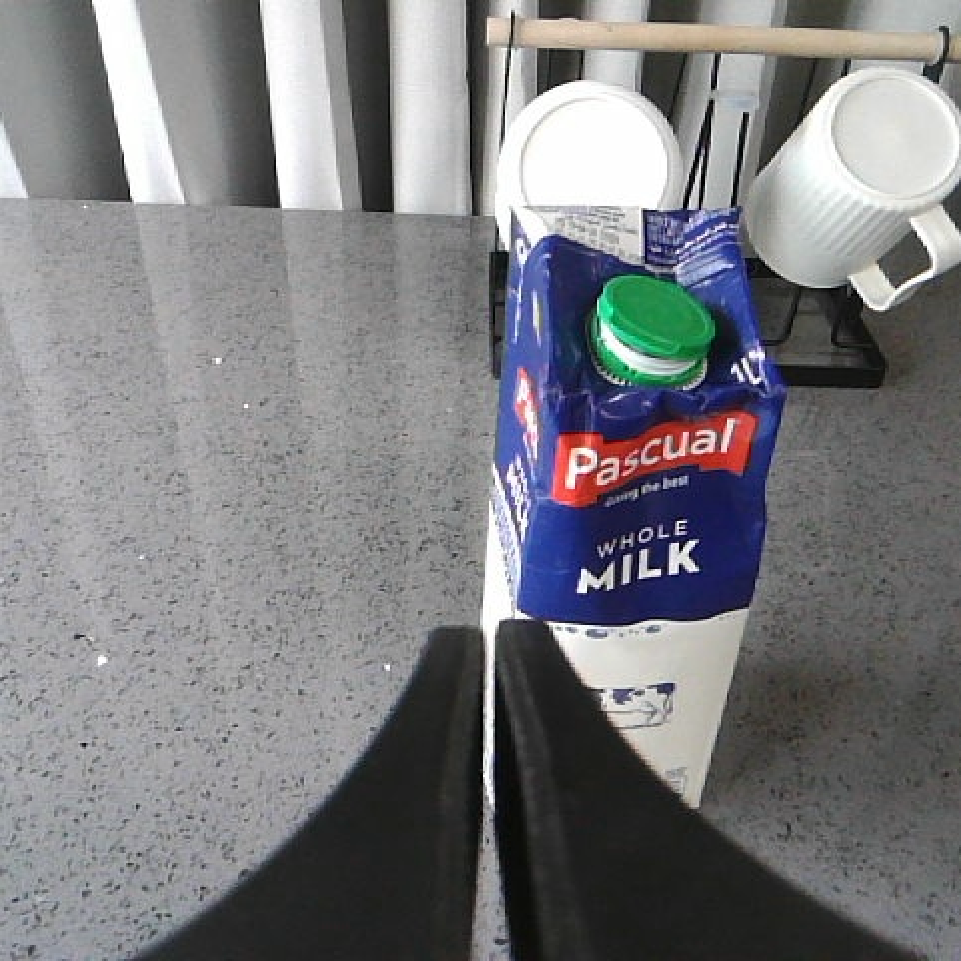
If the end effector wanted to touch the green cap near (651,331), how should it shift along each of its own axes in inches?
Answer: 1.4 inches right, then 0.5 inches up, then 5.2 inches forward.
